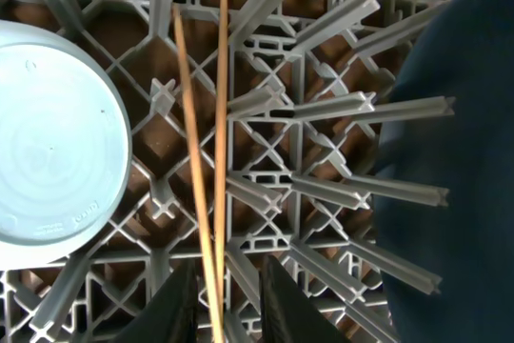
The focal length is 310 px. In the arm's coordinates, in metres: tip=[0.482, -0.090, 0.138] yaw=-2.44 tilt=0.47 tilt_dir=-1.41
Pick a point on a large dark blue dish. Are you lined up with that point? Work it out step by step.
Large dark blue dish: pixel (464, 143)
Spot straight below the gripper: (177, 211)
Offset right in the image ≈ 0.146 m
Offset up in the image ≈ 0.048 m
Image right, in the arm's axes = (cos(yaw), sin(yaw)) = (cos(-2.44), sin(-2.44)) = (-0.764, -0.645)
Image up, in the arm's axes = (-sin(yaw), cos(yaw)) = (0.645, -0.764)
Move = offset right · image right + offset up · image up = 0.146 · (-0.764, -0.645) + 0.048 · (0.645, -0.764) = (-0.081, -0.131) m
New position = tip + move = (0.482, -0.090) + (-0.081, -0.131) = (0.401, -0.221) m
Length of the move = √((-0.081)² + (-0.131)²) = 0.154 m
Lined up (within 0.02 m)? 0.154 ≥ 0.02, so no
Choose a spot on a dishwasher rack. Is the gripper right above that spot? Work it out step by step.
Dishwasher rack: pixel (330, 194)
Spot straight below the gripper: (177, 211)
Offset right in the image ≈ 0.087 m
Offset up in the image ≈ 0.017 m
Image right, in the arm's axes = (cos(yaw), sin(yaw)) = (cos(-2.44), sin(-2.44)) = (-0.764, -0.645)
Image up, in the arm's axes = (-sin(yaw), cos(yaw)) = (0.645, -0.764)
Move = offset right · image right + offset up · image up = 0.087 · (-0.764, -0.645) + 0.017 · (0.645, -0.764) = (-0.056, -0.069) m
New position = tip + move = (0.482, -0.090) + (-0.056, -0.069) = (0.426, -0.159) m
Length of the move = √((-0.056)² + (-0.069)²) = 0.089 m
Lined up (within 0.02 m)? 0.089 ≥ 0.02, so no
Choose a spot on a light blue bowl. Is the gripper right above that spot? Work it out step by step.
Light blue bowl: pixel (21, 143)
Spot straight below the gripper: (177, 211)
Offset right in the image ≈ -0.068 m
Offset up in the image ≈ 0.044 m
Image right, in the arm's axes = (cos(yaw), sin(yaw)) = (cos(-2.44), sin(-2.44)) = (-0.764, -0.645)
Image up, in the arm's axes = (-sin(yaw), cos(yaw)) = (0.645, -0.764)
Move = offset right · image right + offset up · image up = -0.068 · (-0.764, -0.645) + 0.044 · (0.645, -0.764) = (0.080, 0.010) m
New position = tip + move = (0.482, -0.090) + (0.080, 0.010) = (0.562, -0.080) m
Length of the move = √(0.080² + 0.010²) = 0.081 m
Lined up (within 0.02 m)? 0.081 ≥ 0.02, so no
